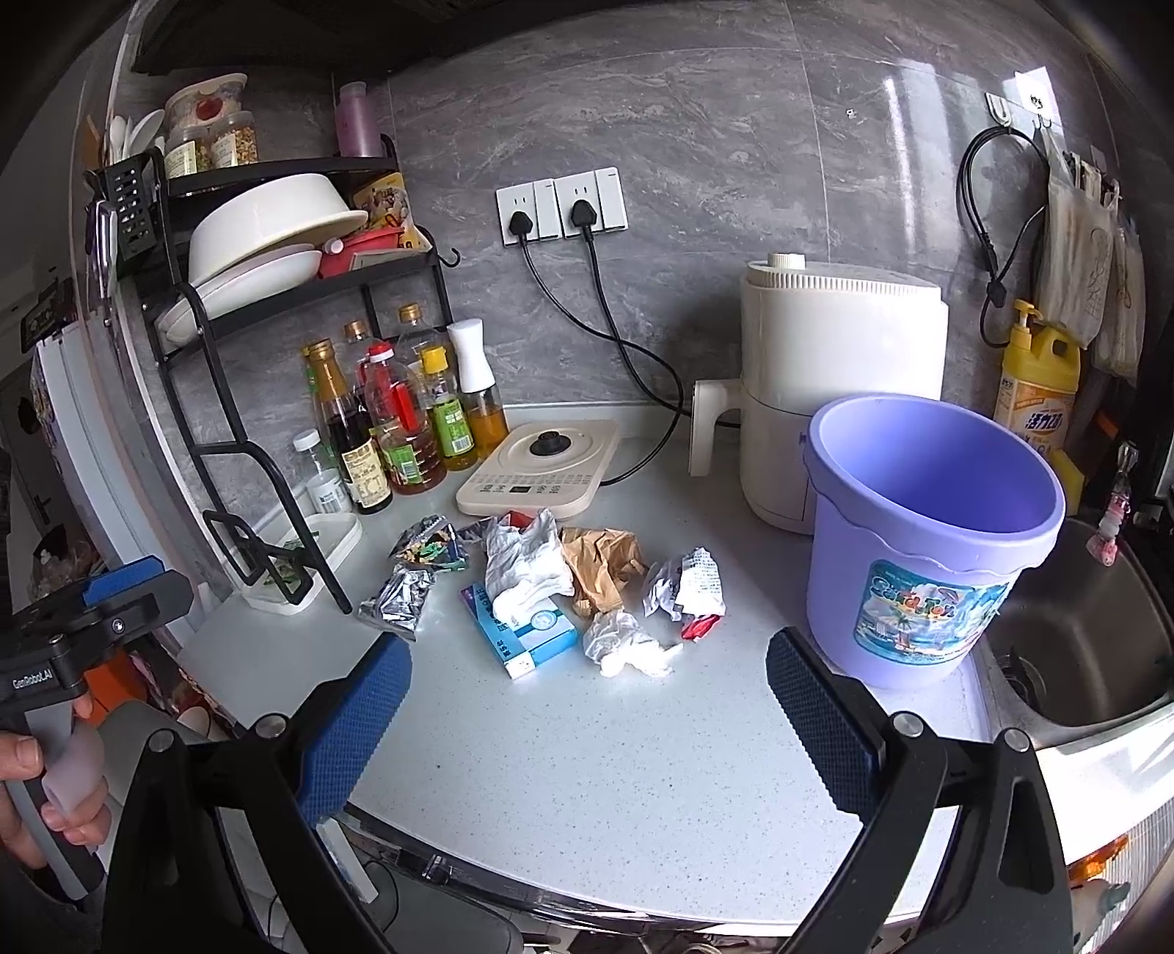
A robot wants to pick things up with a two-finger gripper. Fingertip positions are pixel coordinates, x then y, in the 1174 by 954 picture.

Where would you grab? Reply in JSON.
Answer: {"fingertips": [[630, 593], [740, 580]]}

